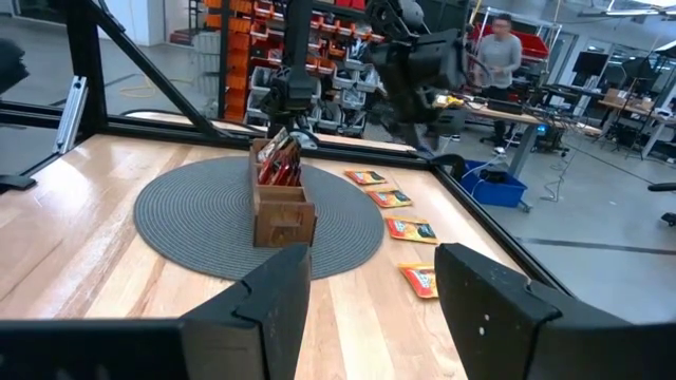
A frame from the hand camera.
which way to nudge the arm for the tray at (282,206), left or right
left
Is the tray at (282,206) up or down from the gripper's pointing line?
down
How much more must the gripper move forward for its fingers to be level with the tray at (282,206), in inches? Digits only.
11.8
